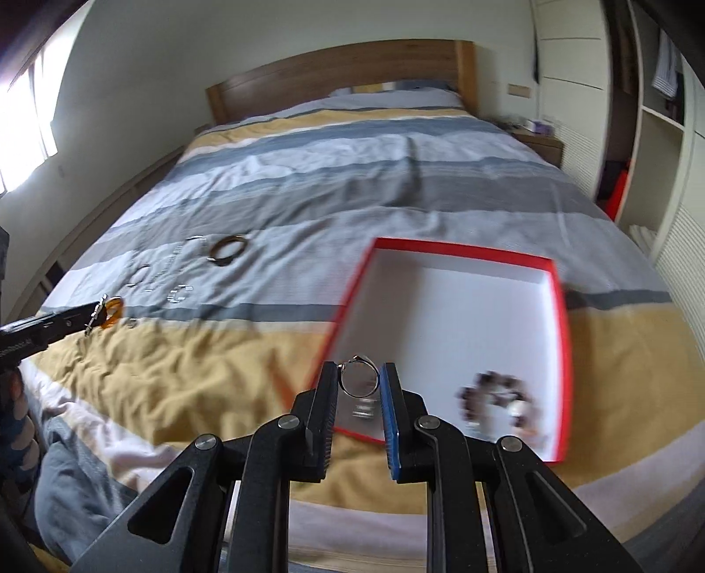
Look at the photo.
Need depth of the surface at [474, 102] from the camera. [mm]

1274

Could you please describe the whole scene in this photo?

The photo shows a bedroom with a large bed that has a wooden headboard and striped bedding in grey, white and yellow. A white board or tray with a red border lies on the bed with a few pieces of jewellery on it, and more jewellery is spread out to the left. In the foreground, a black gripper holds a ring, and part of another gripper can be seen at the left edge holding something too.

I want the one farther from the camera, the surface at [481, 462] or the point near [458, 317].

point near [458, 317]

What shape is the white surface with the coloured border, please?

Rectangular

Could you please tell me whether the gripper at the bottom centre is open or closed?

Partly open, around a ring

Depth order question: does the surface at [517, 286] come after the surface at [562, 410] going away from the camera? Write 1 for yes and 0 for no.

1

